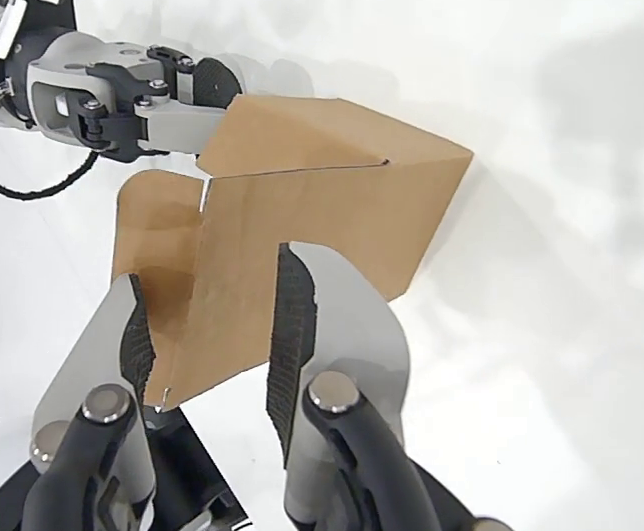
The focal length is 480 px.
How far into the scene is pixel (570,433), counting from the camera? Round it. Roughly 23 cm.
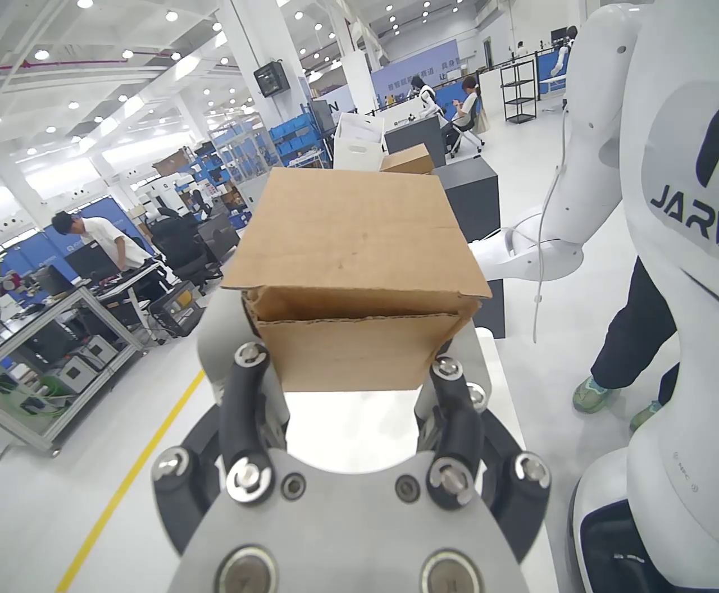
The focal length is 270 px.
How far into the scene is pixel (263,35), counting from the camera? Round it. Roughly 548 cm.
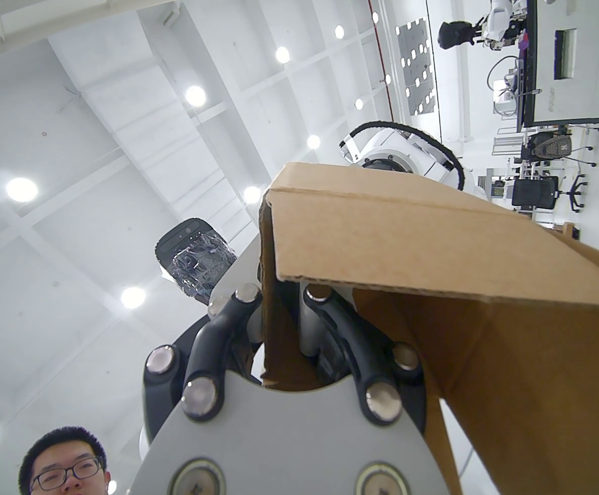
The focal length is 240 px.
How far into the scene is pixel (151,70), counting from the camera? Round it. Roughly 259 cm.
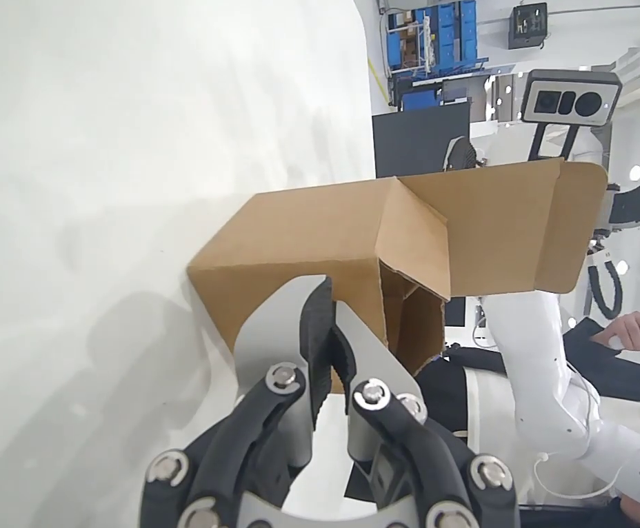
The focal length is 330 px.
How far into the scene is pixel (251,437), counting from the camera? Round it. Roughly 7 cm.
